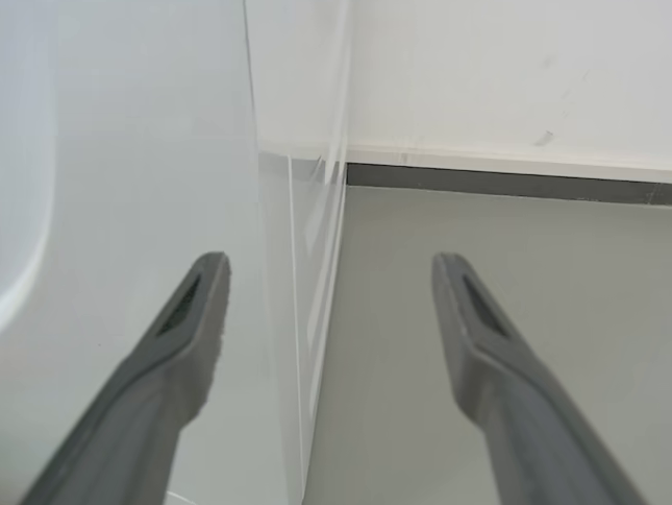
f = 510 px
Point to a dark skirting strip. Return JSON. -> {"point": [553, 181]}
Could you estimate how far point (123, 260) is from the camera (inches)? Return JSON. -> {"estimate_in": 8.4}
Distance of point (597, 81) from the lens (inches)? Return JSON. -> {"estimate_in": 28.8}
